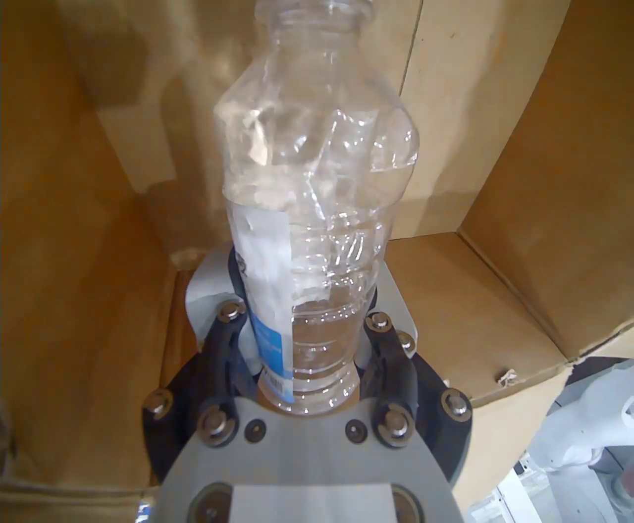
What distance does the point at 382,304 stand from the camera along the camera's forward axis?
98mm

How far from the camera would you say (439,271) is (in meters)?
0.220

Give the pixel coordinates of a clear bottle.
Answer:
[317,149]

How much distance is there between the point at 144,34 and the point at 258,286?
0.141 meters

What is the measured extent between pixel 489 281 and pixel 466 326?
0.064m

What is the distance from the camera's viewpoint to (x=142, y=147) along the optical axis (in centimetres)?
14.2

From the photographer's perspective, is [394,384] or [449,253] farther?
[449,253]

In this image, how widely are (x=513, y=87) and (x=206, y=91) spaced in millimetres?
218

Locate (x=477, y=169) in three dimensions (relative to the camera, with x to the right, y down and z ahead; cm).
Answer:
(15.4, -8.8, 21.0)

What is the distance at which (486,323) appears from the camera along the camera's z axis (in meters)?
0.184

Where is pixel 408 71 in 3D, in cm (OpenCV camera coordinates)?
(6.3, -12.2, 14.3)

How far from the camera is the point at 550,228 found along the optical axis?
17.7cm

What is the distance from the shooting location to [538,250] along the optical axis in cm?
18.7

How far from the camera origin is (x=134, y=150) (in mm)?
142

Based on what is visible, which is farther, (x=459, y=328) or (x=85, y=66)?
(x=459, y=328)

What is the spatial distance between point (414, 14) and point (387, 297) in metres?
0.158

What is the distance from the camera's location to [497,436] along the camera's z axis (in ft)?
0.560
